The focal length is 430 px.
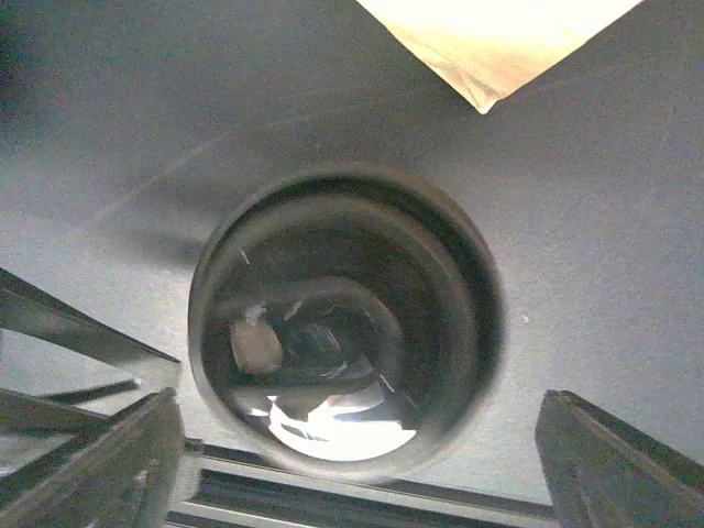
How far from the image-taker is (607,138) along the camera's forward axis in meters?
0.19

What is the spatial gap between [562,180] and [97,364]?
26.7 centimetres

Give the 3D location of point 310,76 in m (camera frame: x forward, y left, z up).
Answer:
(0.201, 0.017, 0.089)

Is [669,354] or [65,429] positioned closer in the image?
[65,429]

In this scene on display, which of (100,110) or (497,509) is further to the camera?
(497,509)

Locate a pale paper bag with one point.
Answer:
[495,44]

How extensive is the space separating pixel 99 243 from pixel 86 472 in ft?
0.65

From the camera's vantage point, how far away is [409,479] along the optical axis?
0.799 feet

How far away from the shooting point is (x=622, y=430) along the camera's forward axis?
7.1cm

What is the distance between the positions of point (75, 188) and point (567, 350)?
26.8cm

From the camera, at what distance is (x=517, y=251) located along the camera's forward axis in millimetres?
210

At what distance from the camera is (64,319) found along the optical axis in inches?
5.53

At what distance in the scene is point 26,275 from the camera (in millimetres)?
238

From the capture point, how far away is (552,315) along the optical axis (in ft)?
0.70

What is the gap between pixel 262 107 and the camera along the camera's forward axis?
20.7 centimetres

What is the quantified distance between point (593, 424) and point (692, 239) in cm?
18.0

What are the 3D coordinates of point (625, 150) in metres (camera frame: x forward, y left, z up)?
(0.195, -0.127, 0.053)

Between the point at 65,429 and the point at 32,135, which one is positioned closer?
the point at 65,429
